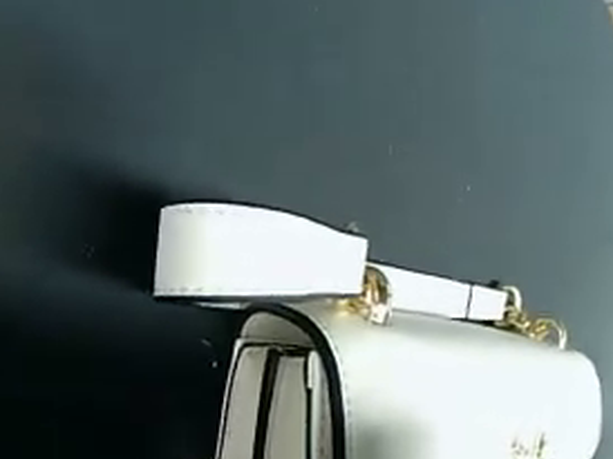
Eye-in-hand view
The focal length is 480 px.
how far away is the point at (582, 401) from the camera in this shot 20.0 centimetres
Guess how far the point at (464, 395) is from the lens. 13.9 centimetres
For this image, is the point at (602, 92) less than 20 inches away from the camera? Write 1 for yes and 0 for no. 1
